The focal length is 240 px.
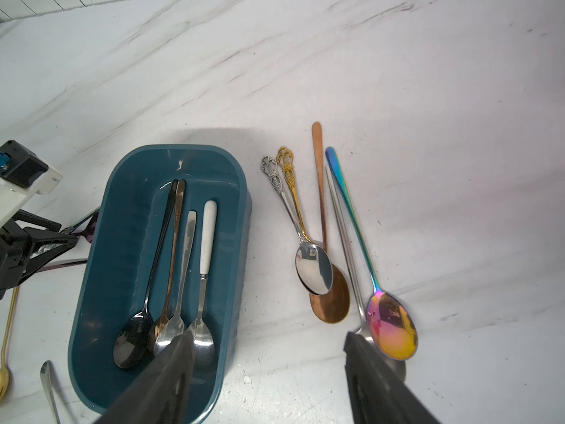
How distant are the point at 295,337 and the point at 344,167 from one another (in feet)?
0.601

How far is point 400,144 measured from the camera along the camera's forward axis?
10.78 inches

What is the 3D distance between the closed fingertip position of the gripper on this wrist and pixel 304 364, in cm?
17.9

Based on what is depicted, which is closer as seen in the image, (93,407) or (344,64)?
(93,407)

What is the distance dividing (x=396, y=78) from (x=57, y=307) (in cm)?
51.8

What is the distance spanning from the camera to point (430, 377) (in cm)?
22.6

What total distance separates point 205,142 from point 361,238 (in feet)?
0.753

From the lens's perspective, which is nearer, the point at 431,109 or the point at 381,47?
the point at 431,109

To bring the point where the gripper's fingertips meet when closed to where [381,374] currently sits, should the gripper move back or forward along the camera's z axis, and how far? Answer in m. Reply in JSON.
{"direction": "back", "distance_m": 0.020}

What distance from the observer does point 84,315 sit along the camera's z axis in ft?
0.760

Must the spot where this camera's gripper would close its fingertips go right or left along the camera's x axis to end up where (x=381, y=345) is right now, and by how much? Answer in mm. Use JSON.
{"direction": "right", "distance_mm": 93}

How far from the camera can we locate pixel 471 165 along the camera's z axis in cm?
25.7

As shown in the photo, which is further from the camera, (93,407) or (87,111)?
(87,111)

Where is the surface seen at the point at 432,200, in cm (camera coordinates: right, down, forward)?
(15.5, -1.2, 25.6)

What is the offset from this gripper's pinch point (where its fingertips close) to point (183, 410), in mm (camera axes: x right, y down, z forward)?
(-31, 17, -10)

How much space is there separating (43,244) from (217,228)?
195 mm

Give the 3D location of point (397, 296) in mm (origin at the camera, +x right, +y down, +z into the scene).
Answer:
(113, 78, 244)

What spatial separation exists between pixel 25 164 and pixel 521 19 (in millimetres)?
532

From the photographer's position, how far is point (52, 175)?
0.751 ft

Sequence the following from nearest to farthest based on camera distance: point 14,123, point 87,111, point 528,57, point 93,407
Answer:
point 93,407 < point 528,57 < point 87,111 < point 14,123

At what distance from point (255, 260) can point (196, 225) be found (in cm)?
8.8

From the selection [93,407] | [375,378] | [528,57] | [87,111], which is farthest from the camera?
[87,111]

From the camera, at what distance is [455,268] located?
241 millimetres

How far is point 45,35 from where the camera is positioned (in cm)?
43.6

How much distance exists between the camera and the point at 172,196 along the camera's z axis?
0.303 metres

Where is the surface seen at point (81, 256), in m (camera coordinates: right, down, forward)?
(-0.282, 0.058, 0.315)

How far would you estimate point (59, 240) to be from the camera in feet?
0.918
